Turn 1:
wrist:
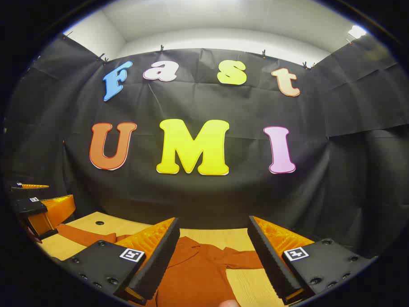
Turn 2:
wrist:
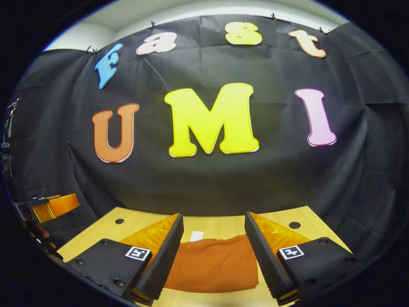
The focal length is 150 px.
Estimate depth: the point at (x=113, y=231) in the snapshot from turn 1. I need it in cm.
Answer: The image puts the point at (x=113, y=231) in the snapshot from turn 1 at a depth of 52.7 cm.
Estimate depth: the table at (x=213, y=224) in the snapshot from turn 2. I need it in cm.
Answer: The table at (x=213, y=224) in the snapshot from turn 2 is at a depth of 59.6 cm.
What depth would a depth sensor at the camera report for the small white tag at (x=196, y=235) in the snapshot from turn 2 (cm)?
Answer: The distance from the camera to the small white tag at (x=196, y=235) in the snapshot from turn 2 is 52.0 cm.
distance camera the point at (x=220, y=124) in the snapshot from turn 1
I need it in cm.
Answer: Along the camera's viewing axis, the point at (x=220, y=124) in the snapshot from turn 1 is 73.5 cm out.
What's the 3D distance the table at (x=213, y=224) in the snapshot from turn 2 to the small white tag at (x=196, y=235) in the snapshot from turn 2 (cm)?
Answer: distance from the table at (x=213, y=224) in the snapshot from turn 2 to the small white tag at (x=196, y=235) in the snapshot from turn 2 is roughly 10.9 cm
